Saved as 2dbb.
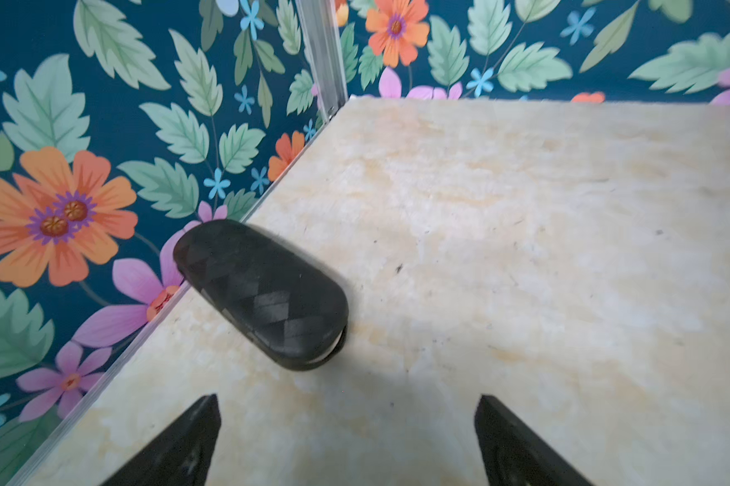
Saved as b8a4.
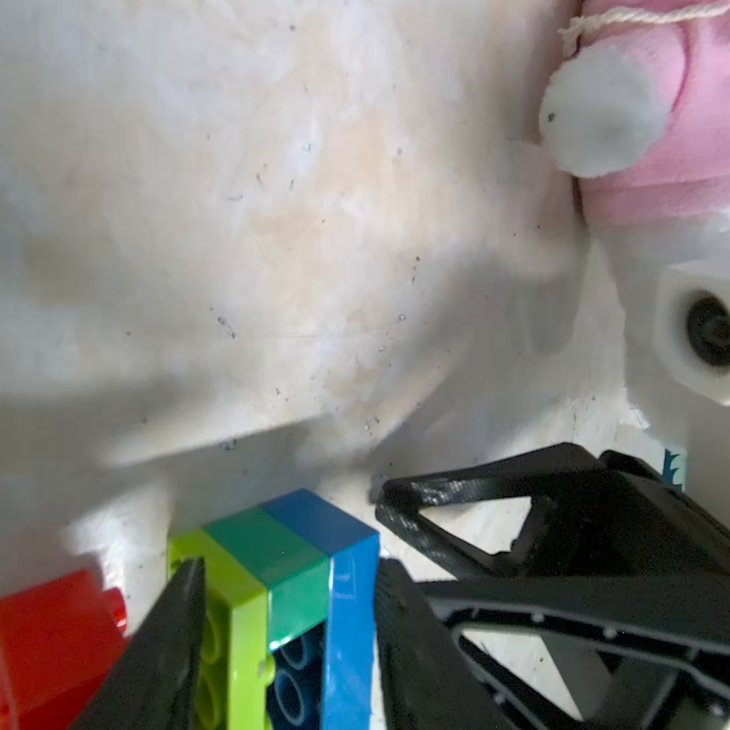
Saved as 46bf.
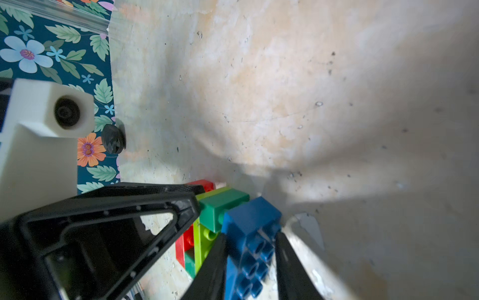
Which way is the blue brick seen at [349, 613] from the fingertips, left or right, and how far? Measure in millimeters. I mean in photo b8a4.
right: 14
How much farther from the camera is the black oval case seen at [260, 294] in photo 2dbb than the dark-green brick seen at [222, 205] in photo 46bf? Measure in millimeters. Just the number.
80
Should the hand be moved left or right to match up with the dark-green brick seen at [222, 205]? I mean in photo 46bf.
left
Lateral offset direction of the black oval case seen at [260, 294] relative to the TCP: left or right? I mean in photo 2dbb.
left
